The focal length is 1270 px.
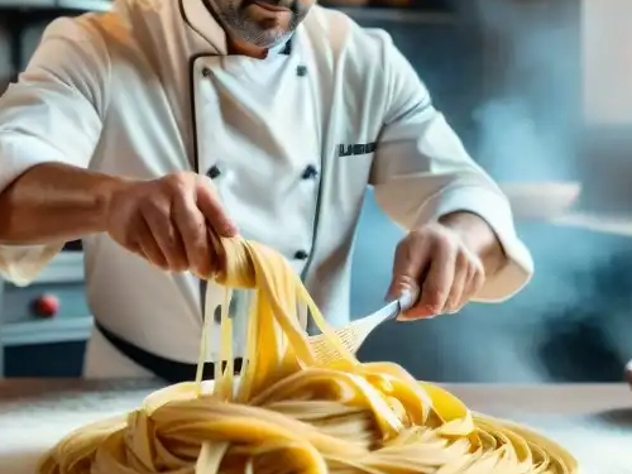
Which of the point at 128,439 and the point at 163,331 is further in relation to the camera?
the point at 163,331

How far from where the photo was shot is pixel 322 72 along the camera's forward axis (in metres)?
2.58

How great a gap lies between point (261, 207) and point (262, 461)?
0.92 m

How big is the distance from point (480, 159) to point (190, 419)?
3443mm

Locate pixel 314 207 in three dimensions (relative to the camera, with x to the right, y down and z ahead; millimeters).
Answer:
(-4, -58, 2529)

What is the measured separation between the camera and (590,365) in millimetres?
3978

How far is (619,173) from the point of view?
465 centimetres

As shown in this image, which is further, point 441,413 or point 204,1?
point 204,1

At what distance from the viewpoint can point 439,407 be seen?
1.93 m

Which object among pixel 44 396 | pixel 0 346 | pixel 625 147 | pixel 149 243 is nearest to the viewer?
pixel 149 243

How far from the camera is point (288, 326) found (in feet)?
6.07

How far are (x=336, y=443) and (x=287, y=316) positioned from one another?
0.78ft

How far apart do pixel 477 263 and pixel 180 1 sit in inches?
34.7

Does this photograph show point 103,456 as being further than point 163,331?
No

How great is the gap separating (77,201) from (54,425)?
0.41 meters

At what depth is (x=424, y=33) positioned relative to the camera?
5283mm

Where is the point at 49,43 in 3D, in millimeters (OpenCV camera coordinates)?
(-513, -373, 2430)

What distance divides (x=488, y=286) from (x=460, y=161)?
14.4 inches

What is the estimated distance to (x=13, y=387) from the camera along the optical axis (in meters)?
2.34

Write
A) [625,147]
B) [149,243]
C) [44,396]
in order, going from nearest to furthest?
[149,243], [44,396], [625,147]

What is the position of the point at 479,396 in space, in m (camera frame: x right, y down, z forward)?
(0.29, 0.28, 2.29)

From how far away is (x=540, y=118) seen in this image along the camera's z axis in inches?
195

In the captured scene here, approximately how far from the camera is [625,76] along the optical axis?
4.74 m
